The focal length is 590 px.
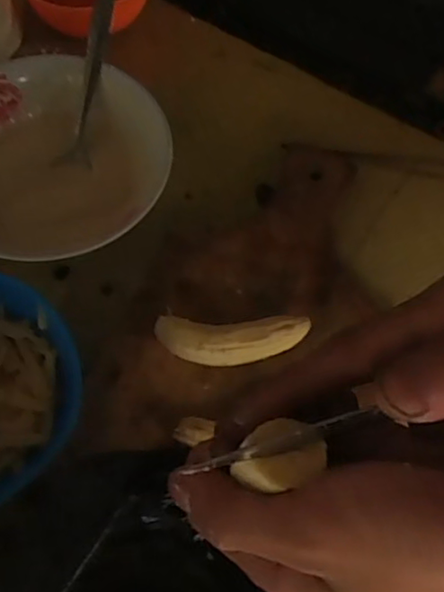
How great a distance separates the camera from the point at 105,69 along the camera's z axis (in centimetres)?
39.9

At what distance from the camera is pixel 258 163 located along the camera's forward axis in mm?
451

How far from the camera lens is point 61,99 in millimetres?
420

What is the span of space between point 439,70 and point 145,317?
304 mm

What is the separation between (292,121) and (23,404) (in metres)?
0.297

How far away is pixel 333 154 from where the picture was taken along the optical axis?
45.6 cm

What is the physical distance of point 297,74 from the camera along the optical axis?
0.495 metres

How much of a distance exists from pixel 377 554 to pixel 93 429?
0.213 m

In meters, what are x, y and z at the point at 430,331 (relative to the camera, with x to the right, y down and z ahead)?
(0.062, 0.011, 0.180)

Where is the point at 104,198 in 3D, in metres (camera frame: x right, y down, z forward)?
(-0.079, -0.066, 0.393)

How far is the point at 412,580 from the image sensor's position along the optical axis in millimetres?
166

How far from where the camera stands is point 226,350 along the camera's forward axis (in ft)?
1.150

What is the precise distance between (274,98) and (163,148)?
0.502ft

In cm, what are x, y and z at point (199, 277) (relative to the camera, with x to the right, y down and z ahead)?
(-1.5, -1.3, 38.9)

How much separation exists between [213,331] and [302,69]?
10.58 inches

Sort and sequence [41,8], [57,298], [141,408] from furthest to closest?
[41,8]
[57,298]
[141,408]

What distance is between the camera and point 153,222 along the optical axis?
1.337 ft

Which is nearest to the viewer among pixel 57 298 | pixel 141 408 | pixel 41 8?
pixel 141 408

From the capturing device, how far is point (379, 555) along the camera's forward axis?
169 millimetres

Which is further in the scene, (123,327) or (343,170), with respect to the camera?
(343,170)

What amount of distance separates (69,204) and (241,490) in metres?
0.263

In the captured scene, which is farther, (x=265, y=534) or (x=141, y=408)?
(x=141, y=408)

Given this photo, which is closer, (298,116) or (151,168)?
(151,168)
